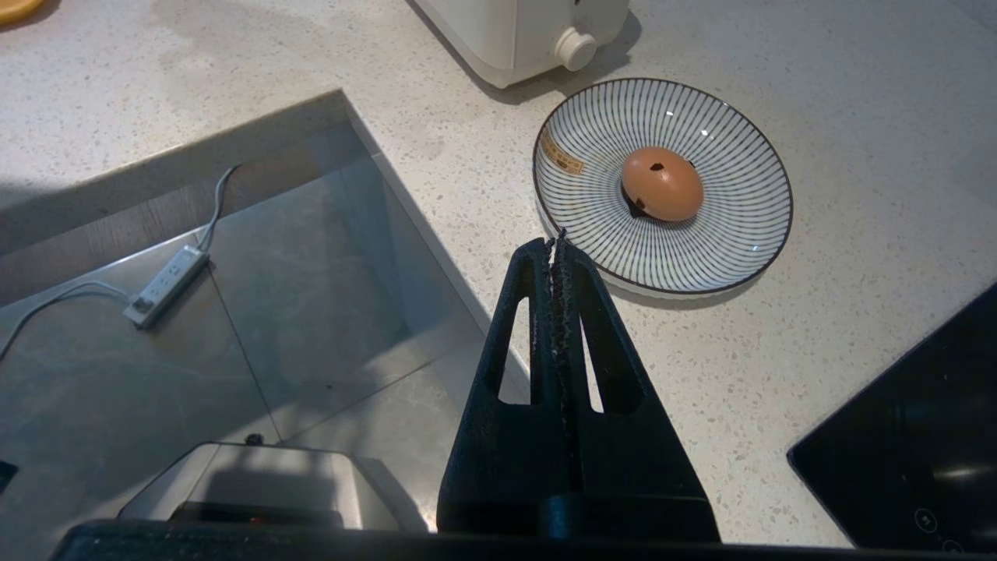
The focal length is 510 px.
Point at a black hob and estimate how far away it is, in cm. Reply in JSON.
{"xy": [912, 459], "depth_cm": 29.1}
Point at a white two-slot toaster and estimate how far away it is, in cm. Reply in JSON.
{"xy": [530, 31], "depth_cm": 34.3}
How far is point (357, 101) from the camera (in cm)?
39.0
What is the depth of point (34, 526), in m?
0.96
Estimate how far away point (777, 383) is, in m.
0.32
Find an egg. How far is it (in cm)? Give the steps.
Position in the image: (662, 185)
Edge pixels: (621, 185), (702, 185)
Span in the image = 702 - 621 = 81 px
Physical span: about 5.2 cm
Distance = focal length * physical span / span in the image = 510 * 5.2 / 81 = 32.7 cm
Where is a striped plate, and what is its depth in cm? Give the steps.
Position in the image: (732, 248)
Edge pixels: (534, 165), (791, 205)
Span in the image = sqrt((791 - 534)^2 + (205 - 165)^2) = 260 px
Physical span: about 18.1 cm
Distance = focal length * physical span / span in the image = 510 * 18.1 / 260 = 35.5 cm
